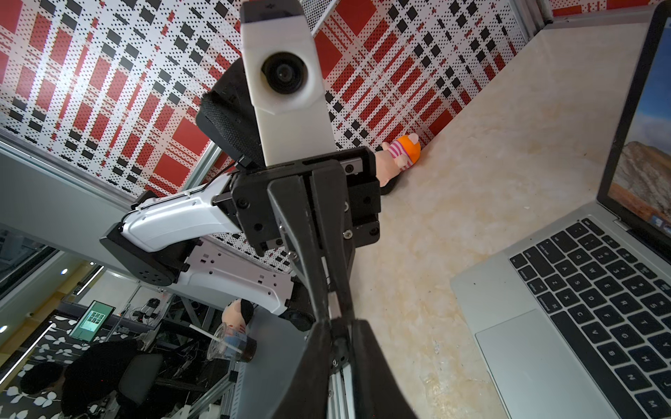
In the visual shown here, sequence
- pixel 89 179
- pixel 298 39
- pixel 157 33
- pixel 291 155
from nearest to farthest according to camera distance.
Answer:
pixel 298 39 < pixel 291 155 < pixel 157 33 < pixel 89 179

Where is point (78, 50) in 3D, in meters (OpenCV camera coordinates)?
(-0.527, -0.295, 0.475)

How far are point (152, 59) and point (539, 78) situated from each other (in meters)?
0.804

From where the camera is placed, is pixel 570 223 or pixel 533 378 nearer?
pixel 533 378

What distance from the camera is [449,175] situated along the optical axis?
519mm

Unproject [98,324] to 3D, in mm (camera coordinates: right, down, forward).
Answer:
(-2534, 1166, 2472)

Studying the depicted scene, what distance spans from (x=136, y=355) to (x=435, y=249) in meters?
2.799

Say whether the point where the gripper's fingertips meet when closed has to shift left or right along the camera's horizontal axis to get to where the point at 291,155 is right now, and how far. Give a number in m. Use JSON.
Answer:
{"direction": "left", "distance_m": 0.028}

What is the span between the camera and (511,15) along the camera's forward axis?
0.564 m

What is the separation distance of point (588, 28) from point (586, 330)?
1.728 ft

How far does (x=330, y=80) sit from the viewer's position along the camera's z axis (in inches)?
22.80

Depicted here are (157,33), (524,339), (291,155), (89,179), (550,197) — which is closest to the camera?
(291,155)

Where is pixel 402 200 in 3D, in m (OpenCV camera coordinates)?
(0.165, -0.015, 0.593)

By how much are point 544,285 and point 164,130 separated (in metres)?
0.789

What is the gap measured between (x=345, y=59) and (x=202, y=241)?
487 mm

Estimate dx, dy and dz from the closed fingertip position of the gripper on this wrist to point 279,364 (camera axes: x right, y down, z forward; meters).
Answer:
(-0.156, 0.339, 0.526)

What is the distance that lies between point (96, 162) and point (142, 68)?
0.884ft

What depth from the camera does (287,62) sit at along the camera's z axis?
0.110 meters

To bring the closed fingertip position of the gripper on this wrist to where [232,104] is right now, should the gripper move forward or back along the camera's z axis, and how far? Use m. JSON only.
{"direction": "forward", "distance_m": 0.093}

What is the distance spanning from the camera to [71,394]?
1.726 meters

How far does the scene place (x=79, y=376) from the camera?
1806 mm

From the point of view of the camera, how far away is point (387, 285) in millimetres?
489

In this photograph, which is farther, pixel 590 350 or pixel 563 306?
pixel 563 306

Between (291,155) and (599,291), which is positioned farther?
(599,291)

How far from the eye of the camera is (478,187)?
1.458 ft

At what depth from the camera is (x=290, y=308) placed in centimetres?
45.0

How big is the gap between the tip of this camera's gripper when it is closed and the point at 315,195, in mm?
63
